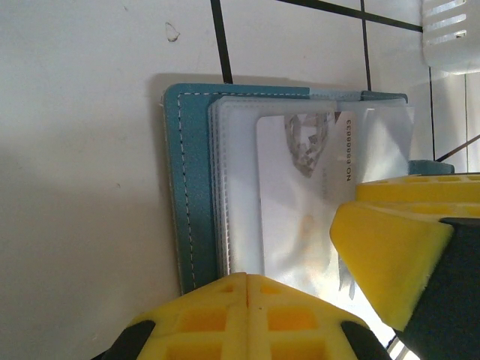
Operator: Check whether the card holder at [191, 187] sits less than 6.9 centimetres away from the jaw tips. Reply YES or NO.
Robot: YES.
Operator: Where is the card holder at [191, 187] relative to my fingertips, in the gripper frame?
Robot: Left by 1.5 centimetres, up by 3.2 centimetres, forward by 0.7 centimetres.
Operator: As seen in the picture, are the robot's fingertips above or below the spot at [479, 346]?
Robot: Above.
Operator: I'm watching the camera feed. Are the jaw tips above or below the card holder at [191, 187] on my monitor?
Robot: Below.
